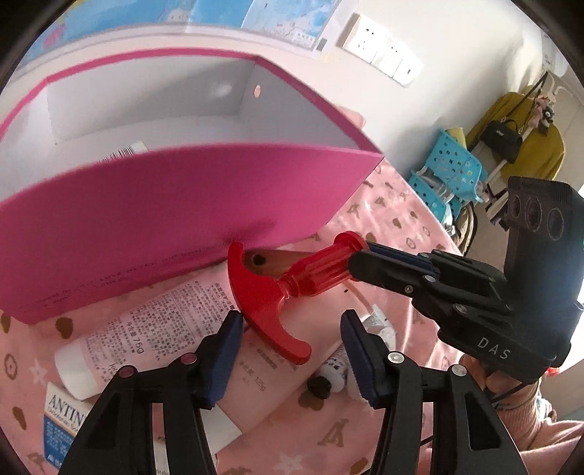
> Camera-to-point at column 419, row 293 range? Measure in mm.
105 mm.
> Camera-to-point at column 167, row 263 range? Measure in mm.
124 mm.
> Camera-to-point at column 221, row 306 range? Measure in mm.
135 mm.
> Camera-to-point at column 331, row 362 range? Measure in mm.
135 mm.
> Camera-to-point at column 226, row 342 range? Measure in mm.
89 mm.
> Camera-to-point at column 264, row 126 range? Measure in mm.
250 mm.
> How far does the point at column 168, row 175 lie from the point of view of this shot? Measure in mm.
73 mm.
